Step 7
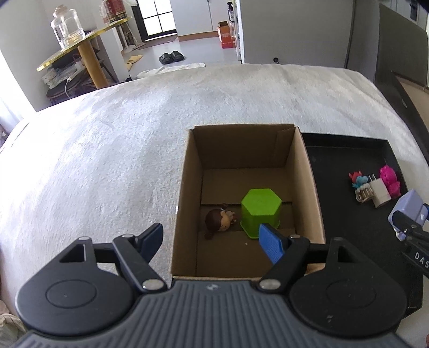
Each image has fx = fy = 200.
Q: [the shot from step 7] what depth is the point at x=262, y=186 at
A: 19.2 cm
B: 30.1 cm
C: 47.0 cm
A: B
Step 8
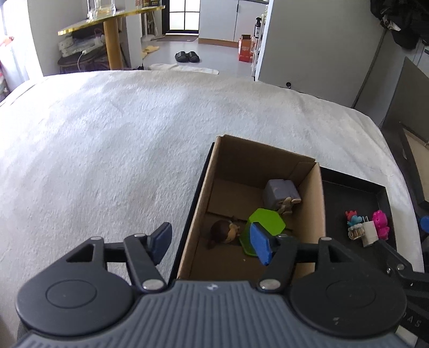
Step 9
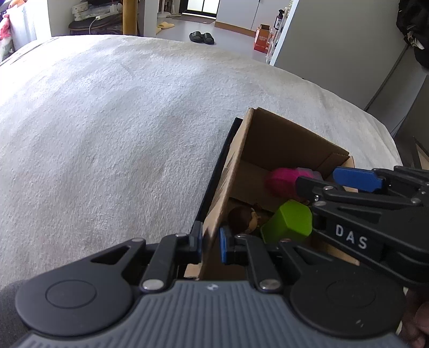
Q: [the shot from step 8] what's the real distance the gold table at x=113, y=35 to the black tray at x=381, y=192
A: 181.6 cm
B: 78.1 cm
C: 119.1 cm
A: C
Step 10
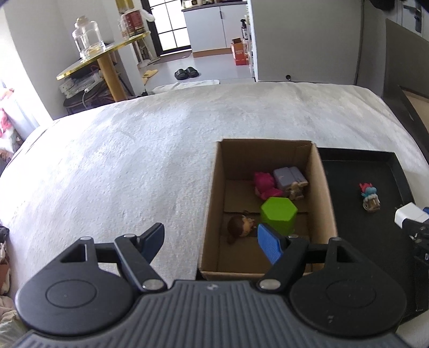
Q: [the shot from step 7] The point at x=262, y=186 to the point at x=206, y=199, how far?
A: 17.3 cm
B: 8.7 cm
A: B
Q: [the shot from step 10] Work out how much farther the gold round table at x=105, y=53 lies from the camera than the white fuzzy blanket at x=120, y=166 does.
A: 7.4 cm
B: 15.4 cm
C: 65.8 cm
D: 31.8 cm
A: B
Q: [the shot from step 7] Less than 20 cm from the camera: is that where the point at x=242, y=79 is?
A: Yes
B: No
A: B
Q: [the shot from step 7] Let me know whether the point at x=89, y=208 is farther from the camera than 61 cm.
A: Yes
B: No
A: B
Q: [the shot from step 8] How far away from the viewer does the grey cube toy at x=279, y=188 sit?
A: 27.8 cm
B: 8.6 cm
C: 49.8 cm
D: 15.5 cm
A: A
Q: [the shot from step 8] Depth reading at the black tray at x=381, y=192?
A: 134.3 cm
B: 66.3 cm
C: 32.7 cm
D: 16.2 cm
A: C
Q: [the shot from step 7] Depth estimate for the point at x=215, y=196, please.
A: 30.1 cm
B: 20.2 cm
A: A
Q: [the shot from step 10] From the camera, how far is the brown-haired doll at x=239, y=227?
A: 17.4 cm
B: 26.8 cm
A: B
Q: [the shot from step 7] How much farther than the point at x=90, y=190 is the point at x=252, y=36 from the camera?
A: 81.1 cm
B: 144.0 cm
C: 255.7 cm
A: A
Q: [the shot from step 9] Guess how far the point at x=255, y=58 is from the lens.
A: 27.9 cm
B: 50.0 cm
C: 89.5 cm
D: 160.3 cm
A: D
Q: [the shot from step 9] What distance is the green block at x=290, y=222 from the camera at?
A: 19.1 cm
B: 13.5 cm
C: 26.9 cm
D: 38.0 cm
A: A
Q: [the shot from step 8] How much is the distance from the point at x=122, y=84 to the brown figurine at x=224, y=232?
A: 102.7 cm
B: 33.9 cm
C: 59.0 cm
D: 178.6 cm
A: C
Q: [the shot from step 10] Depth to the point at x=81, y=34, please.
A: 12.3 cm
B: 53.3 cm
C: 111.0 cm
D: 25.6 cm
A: B
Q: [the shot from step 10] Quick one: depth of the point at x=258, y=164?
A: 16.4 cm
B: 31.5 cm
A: B
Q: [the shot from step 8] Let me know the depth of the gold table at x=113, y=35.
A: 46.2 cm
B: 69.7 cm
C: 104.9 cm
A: B
